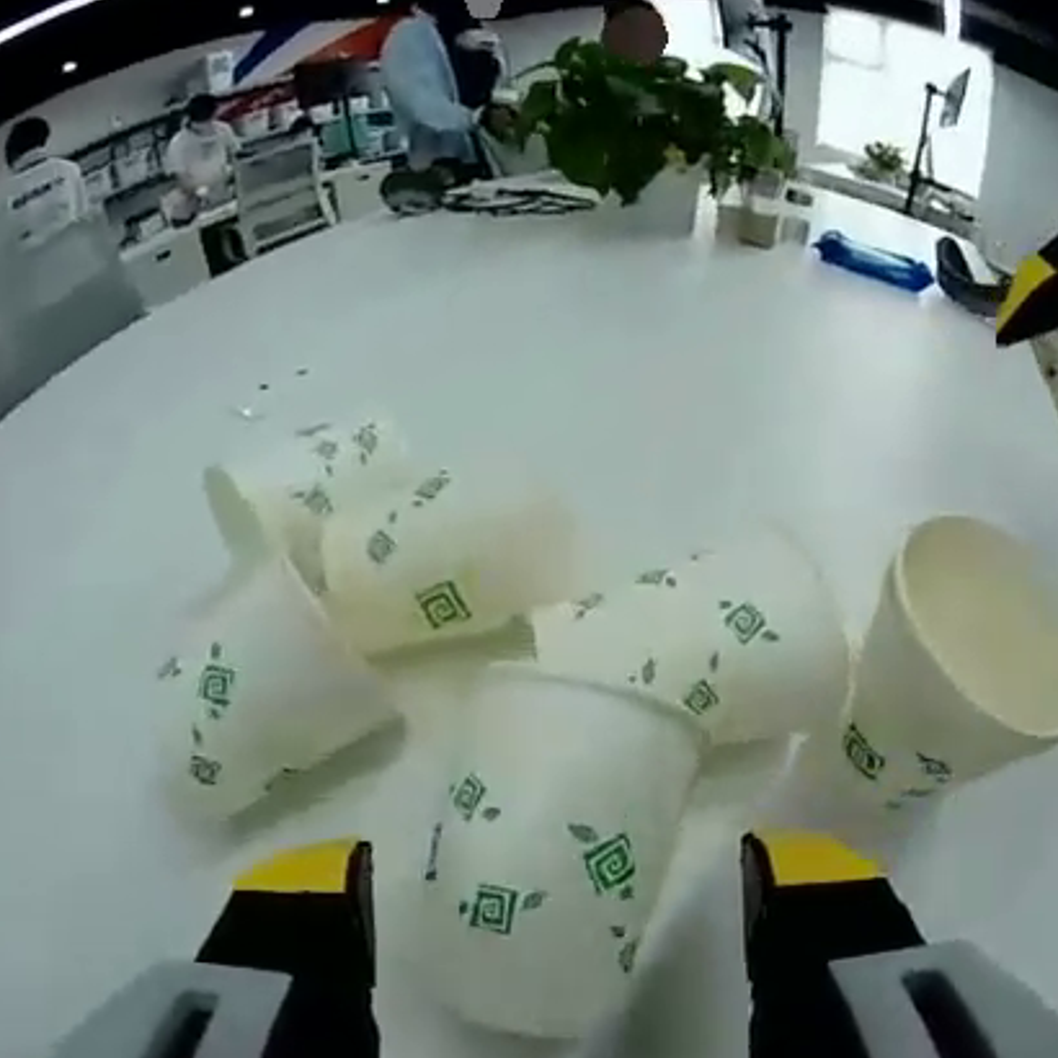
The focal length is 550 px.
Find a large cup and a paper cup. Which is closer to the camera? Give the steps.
Large cup: pixel (734, 636), depth ≈ 14.2 cm
Paper cup: pixel (550, 847), depth ≈ 10.8 cm
Depths: 10.8 < 14.2
Answer: paper cup
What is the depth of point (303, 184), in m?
2.007
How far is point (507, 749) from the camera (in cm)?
12.1
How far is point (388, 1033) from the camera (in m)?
0.120
